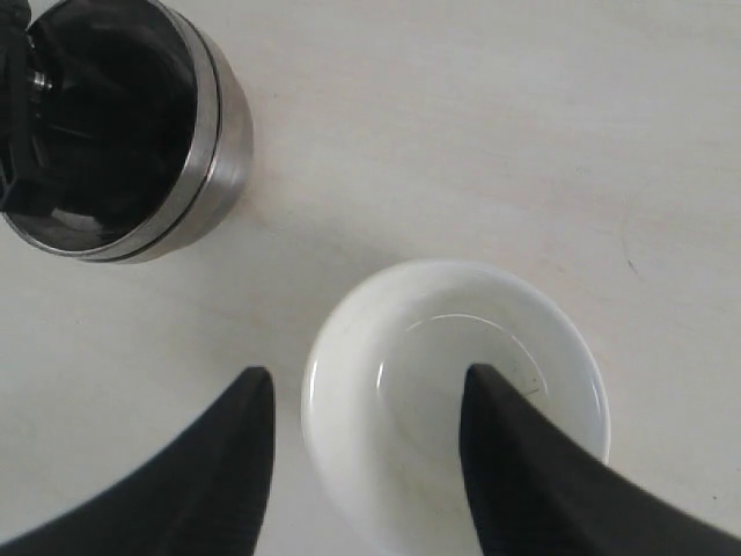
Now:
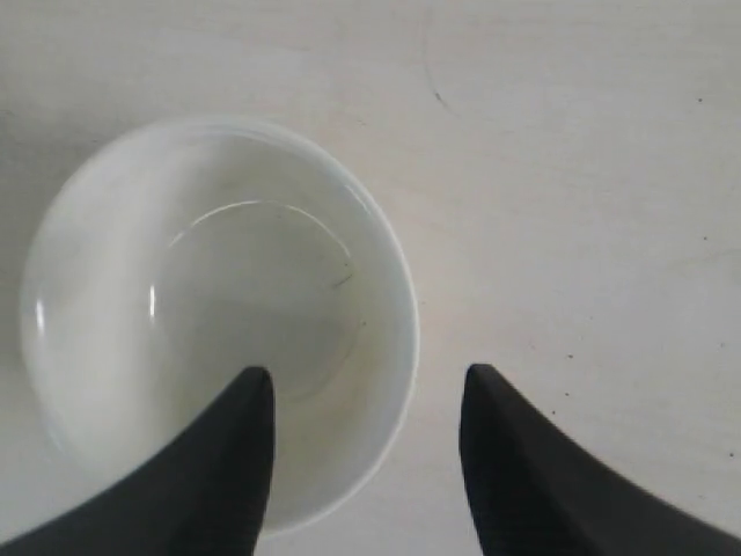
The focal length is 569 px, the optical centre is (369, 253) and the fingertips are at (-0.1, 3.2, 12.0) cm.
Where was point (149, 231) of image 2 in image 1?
[392, 323]
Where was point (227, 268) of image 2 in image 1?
[439, 361]
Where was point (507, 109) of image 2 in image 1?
[687, 284]
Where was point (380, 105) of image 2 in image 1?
[579, 261]
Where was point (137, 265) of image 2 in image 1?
[376, 346]
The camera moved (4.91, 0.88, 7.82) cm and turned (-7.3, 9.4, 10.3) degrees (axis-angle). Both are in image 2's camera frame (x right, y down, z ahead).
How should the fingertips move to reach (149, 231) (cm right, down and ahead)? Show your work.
Match in image 1: (392, 323)
Lens distortion: small
Without the rotation = (392, 323) rotated by (7.3, -9.4, -10.3) degrees = (304, 254)
Parallax in x = 304 − 149 = 155 px
Pixels from centre = 304 − 369 = -65 px
Depth = (focal length × move right − pixels from centre × move ahead) ÷ parallax = (569 × 4.91 − (-65) × 7.82) ÷ 155 = (2793.79 − (-508.3)) ÷ 155 = 3302.09 ÷ 155 = 21.3 cm
Right of the camera = (x − centre x) × depth ÷ focal length = (149 − 369) × 21.3 ÷ 569 = -8.2 cm
Down from the camera = (y − centre y) × depth ÷ focal length = (231 − 253) × 21.3 ÷ 569 = -0.8 cm
From the fingertips = (right, down, depth) − fingertips = (-8.2, -0.8, 21.3) − (-0.1, 3.2, 12.0) = (-8.1, -4.0, 9.3) cm
Between the fingers? no
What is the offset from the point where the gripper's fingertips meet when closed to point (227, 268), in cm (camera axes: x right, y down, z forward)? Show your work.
Match in image 1: (439, 361)
Lens distortion: small
Without the rotation = (439, 361) rotated by (7.3, -9.4, -10.3) degrees = (357, 281)
Parallax in x = 357 − 227 = 130 px
Pixels from centre = 357 − 369 = -12 px
Depth = (focal length × move right − pixels from centre × move ahead) ÷ parallax = (569 × 4.91 − (-12) × 7.82) ÷ 130 = (2793.79 − (-93.84)) ÷ 130 = 2887.63 ÷ 130 = 22.2 cm
Right of the camera = (x − centre x) × depth ÷ focal length = (227 − 369) × 22.2 ÷ 569 = -5.5 cm
Down from the camera = (y − centre y) × depth ÷ focal length = (268 − 253) × 22.2 ÷ 569 = 0.6 cm
From the fingertips = (right, down, depth) − fingertips = (-5.5, 0.6, 22.2) − (-0.1, 3.2, 12.0) = (-5.4, -2.6, 10.2) cm
Between the fingers? no
